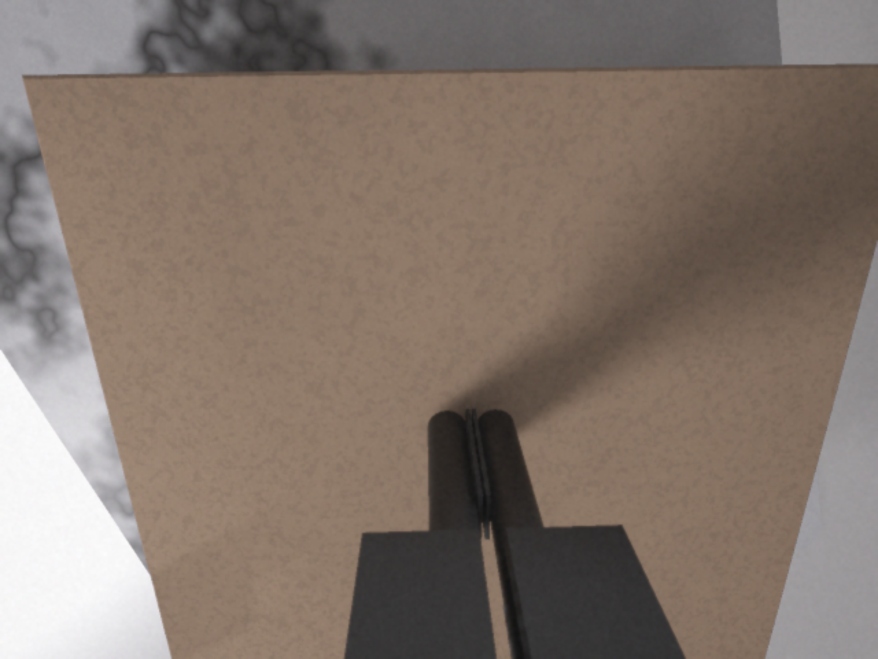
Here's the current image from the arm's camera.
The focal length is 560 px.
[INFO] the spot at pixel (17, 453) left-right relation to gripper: left
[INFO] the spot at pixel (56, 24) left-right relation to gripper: left
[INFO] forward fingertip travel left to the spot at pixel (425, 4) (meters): 0.07
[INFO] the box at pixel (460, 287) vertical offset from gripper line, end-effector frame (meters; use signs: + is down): -0.04
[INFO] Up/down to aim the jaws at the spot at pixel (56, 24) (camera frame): up
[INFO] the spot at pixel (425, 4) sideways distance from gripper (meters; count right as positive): -0.01
